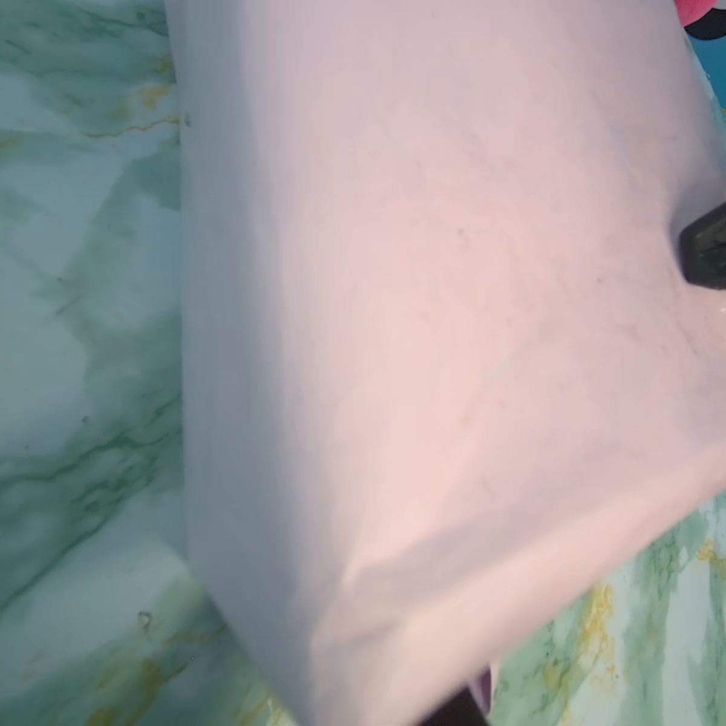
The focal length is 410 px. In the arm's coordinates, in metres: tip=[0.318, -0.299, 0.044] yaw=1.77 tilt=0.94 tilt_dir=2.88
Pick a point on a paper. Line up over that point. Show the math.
Paper: pixel (419, 316)
Spot straight below the gripper: (339, 555)
Offset right in the picture ≈ -0.025 m, after correcting for the viewing angle (in raw pixels, the point is right of the landing spot)
Offset up in the picture ≈ 0.037 m
Picture right, in the arm's axes = (cos(yaw), sin(yaw)) = (cos(1.77), sin(1.77)) = (-0.198, 0.980)
Picture up, in the arm's axes = (-sin(yaw), cos(yaw)) = (-0.980, -0.198)
Move = offset right × picture right + offset up × picture up = -0.025 × (-0.198, 0.980) + 0.037 × (-0.980, -0.198) = (-0.031, -0.032) m
Target = tip + move = (0.318, -0.299) + (-0.031, -0.032) = (0.287, -0.331) m
Distance to move = √((-0.031)² + (-0.032)²) = 0.045 m
Lined up to begin with (within 0.02 m)? 0.045 ≥ 0.02, so no
